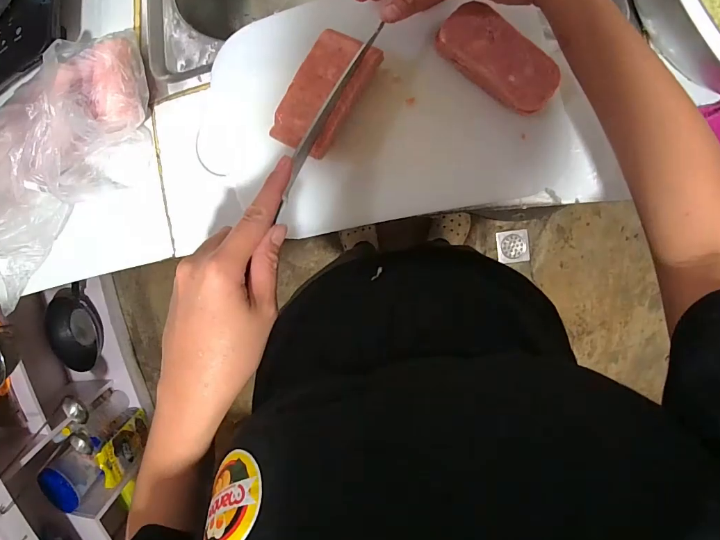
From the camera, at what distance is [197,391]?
23.7cm

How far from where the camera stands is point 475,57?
0.277 m

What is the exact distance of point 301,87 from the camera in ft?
0.913

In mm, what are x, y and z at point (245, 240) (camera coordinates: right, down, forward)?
(-68, -18, 246)

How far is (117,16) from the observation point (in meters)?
0.324

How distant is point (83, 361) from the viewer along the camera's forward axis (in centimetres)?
130.7

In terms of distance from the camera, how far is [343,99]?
0.919 ft

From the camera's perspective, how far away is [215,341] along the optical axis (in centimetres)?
23.5

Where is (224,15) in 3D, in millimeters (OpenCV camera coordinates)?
(-170, -320, 446)

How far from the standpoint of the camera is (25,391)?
3.022 feet

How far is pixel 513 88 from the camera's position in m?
0.281

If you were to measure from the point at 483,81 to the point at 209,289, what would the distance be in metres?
0.242

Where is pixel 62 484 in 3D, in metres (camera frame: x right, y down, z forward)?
(-0.951, 0.635, 0.972)
